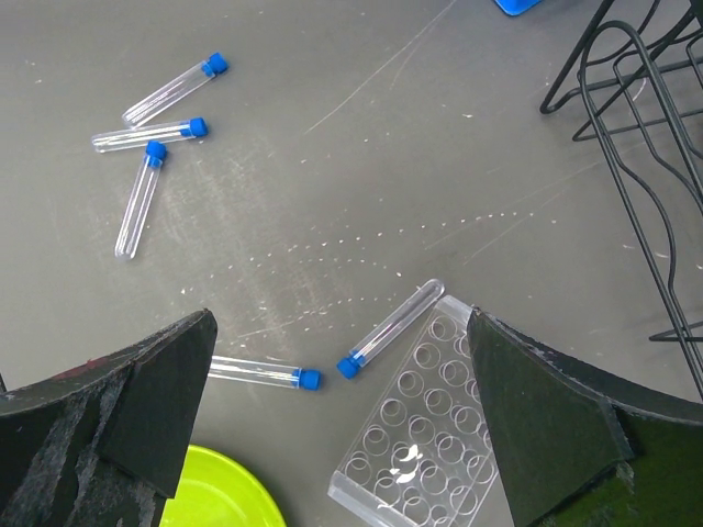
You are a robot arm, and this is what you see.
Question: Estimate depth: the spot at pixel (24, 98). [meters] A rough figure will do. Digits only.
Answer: 0.33

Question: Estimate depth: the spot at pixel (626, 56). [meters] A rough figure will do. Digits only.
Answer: 0.32

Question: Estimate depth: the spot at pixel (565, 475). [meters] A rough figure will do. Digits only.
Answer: 0.09

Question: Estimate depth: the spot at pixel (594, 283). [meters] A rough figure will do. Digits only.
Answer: 0.29

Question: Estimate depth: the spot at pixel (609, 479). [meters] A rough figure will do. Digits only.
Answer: 0.07

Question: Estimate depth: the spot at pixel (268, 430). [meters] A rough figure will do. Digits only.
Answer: 0.28

